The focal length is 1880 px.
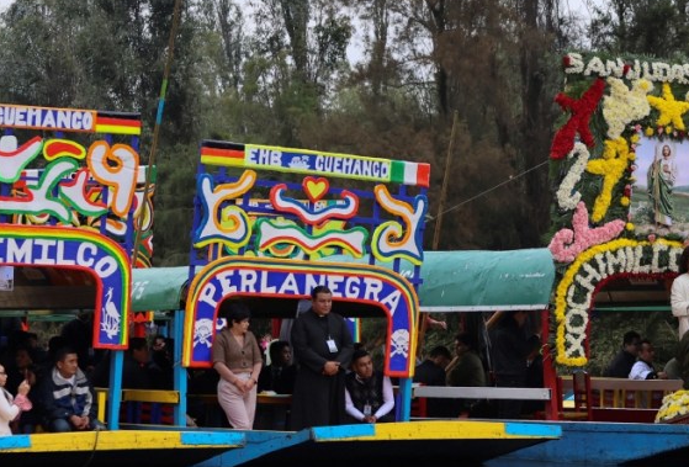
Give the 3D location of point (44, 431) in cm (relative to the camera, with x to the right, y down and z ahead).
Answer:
(-274, 181, 1735)

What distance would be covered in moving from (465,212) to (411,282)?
74.9ft

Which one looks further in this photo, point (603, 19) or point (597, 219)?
point (603, 19)

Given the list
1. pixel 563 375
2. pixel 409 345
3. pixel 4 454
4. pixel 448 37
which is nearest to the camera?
pixel 4 454

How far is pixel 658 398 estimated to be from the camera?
21.6m

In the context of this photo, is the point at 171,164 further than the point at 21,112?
Yes

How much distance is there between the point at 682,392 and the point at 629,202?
2392mm

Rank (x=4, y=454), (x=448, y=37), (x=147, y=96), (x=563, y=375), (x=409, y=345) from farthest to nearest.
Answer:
(x=147, y=96) → (x=448, y=37) → (x=563, y=375) → (x=409, y=345) → (x=4, y=454)

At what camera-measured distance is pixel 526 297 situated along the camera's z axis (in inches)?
842

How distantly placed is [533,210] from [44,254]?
86.6 feet

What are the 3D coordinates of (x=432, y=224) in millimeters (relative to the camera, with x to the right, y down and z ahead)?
(1929, -190, 41365)

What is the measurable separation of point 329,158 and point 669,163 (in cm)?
458

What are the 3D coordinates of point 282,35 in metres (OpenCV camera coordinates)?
(-1.62, -5.23, 49.50)

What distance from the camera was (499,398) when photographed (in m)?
21.0

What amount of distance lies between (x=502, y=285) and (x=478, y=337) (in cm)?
265

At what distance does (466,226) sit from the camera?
41612mm

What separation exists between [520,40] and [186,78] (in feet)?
38.3

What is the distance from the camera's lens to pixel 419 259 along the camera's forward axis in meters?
19.1

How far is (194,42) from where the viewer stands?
52.2 meters

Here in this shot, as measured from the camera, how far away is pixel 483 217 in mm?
42495

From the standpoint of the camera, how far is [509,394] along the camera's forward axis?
68.2ft

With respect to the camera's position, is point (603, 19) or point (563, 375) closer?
point (563, 375)

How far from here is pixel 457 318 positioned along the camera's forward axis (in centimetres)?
2731
